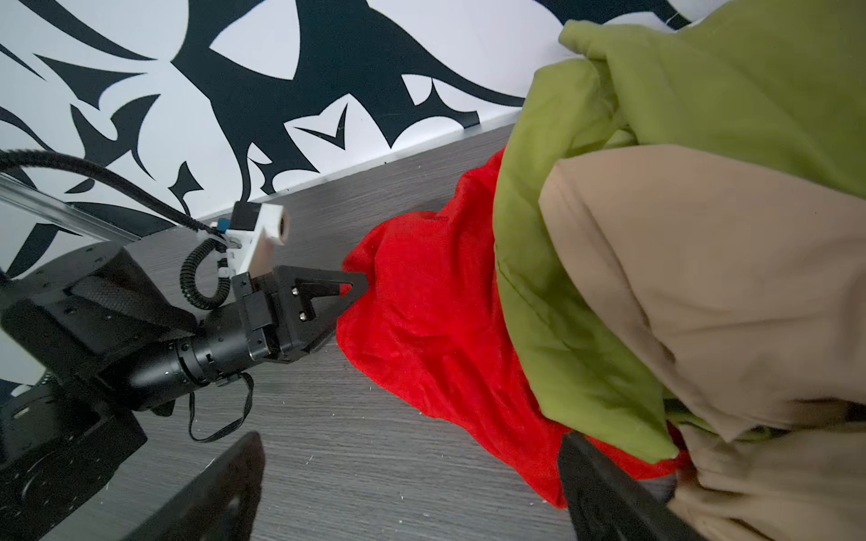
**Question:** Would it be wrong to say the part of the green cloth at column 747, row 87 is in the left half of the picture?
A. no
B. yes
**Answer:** B

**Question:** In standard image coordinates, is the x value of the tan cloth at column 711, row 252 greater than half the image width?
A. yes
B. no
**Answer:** A

